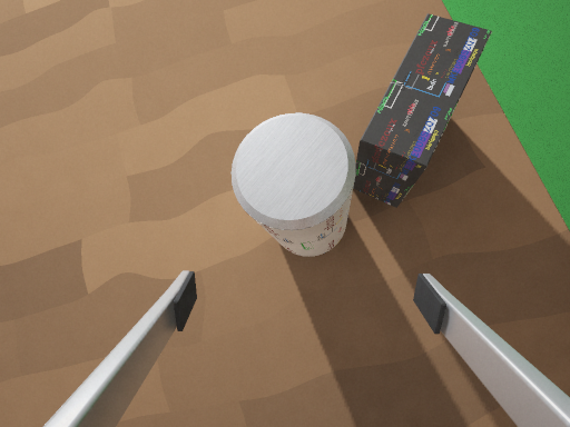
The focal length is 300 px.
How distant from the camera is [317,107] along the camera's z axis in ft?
0.981

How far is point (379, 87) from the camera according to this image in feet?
0.965

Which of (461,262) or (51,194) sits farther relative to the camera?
(51,194)

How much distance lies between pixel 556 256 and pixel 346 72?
240 mm

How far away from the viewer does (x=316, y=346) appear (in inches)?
9.59

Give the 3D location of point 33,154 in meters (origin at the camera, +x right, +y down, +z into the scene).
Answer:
(-0.283, -0.067, 0.340)

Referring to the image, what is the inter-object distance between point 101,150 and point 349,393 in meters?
0.336

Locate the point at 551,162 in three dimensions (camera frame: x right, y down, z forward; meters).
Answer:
(0.834, -0.158, 0.943)

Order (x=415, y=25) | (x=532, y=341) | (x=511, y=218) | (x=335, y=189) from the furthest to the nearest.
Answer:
1. (x=415, y=25)
2. (x=511, y=218)
3. (x=532, y=341)
4. (x=335, y=189)

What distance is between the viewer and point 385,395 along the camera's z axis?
0.747 feet

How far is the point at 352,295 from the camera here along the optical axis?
249mm

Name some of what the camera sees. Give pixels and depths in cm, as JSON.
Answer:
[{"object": "can", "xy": [296, 181], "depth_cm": 15.2}, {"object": "box", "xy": [416, 108], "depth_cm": 18.7}]

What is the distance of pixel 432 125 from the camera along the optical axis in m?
0.183

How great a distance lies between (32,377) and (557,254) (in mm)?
457

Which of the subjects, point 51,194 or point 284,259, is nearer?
point 284,259

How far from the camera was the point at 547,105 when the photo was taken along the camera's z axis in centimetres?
99.1

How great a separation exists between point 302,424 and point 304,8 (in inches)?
15.83

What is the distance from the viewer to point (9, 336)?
28.8cm
